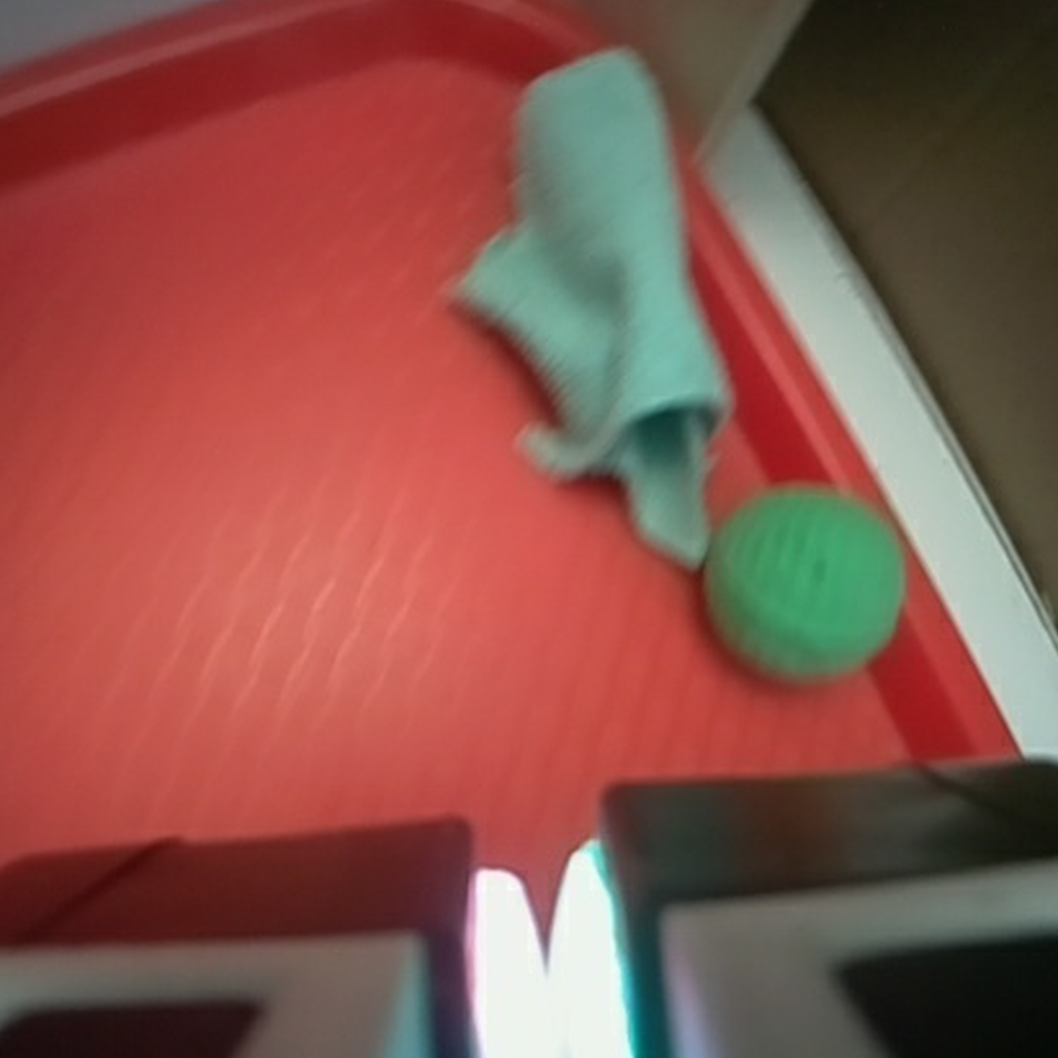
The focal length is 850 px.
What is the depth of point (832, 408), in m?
0.19
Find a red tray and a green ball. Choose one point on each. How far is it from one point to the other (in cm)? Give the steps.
Red tray: at (163, 531), depth ≈ 17.8 cm
Green ball: at (804, 570), depth ≈ 17.1 cm
Difference across the image ≈ 13.3 cm
Depth difference = 17.8 − 17.1 = 0.7 cm
Straight-line distance = √(difference across the image² + depth difference²) = √(13.3² + 0.7²) = 13.3 cm
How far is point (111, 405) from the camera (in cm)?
18.0
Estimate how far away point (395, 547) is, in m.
0.19
